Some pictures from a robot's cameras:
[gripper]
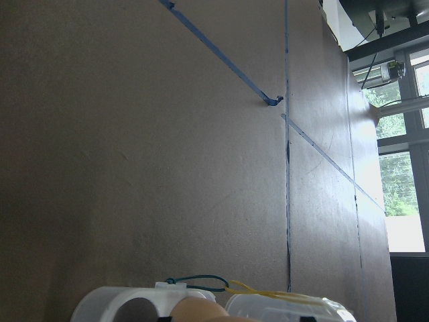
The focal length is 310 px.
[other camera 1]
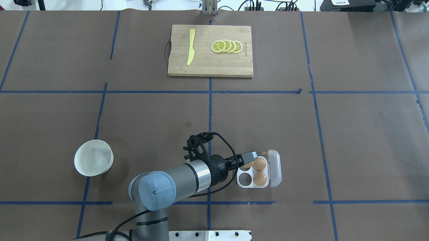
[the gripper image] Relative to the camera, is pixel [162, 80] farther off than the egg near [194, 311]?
Yes

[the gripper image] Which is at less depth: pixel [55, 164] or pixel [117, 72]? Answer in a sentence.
Measured from the camera, the closer of pixel [55, 164] and pixel [117, 72] is pixel [55, 164].

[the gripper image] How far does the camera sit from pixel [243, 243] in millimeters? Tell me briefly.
The camera's distance to pixel [243, 243] comes out to 352 millimeters.

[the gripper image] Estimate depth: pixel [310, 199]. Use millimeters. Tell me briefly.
The picture puts pixel [310, 199] at a depth of 541 millimeters.

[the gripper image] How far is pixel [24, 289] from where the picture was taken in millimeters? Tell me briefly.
The depth of pixel [24, 289] is 171 millimeters.

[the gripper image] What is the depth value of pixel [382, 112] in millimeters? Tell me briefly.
The z-distance from the camera to pixel [382, 112] is 1213 millimeters.

